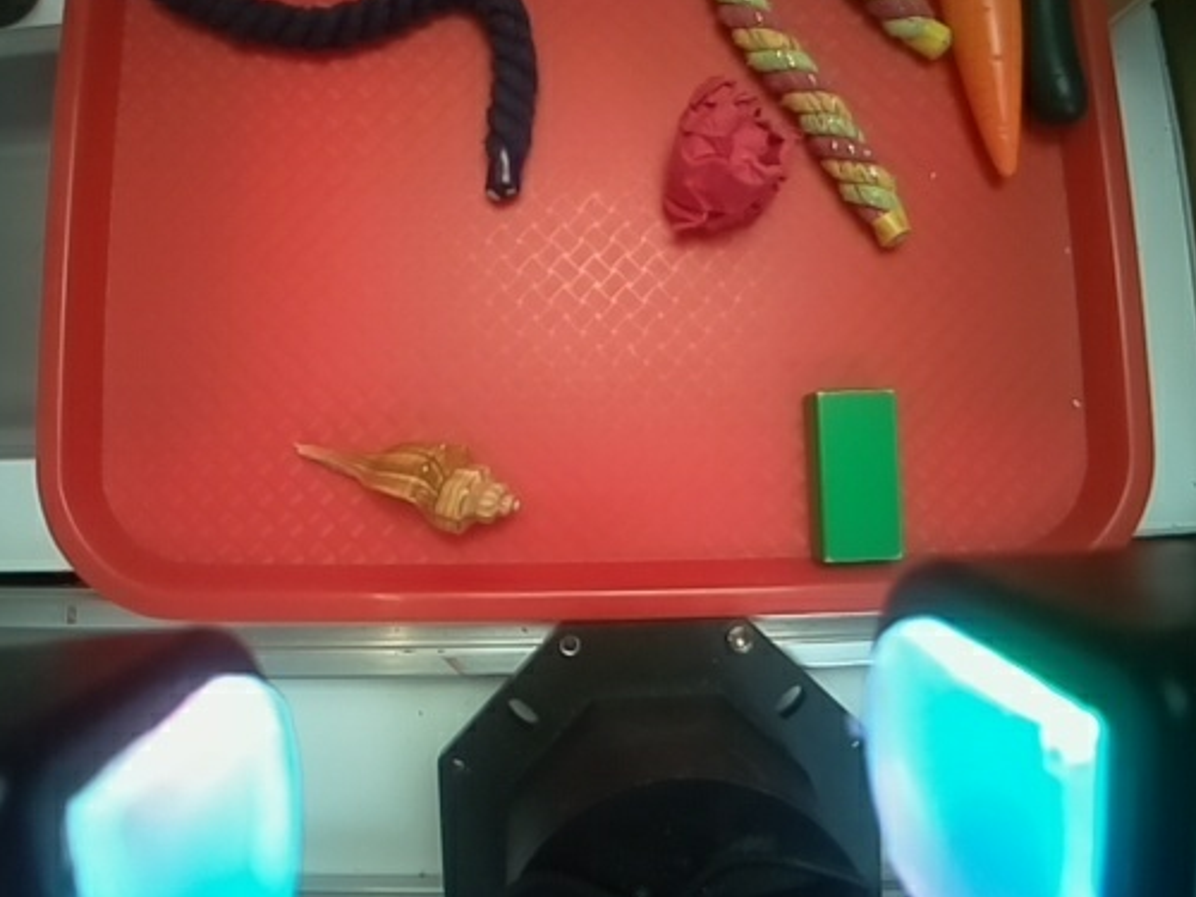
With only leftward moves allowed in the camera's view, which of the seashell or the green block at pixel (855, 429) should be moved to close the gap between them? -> the green block
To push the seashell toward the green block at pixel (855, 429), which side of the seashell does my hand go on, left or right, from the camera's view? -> left
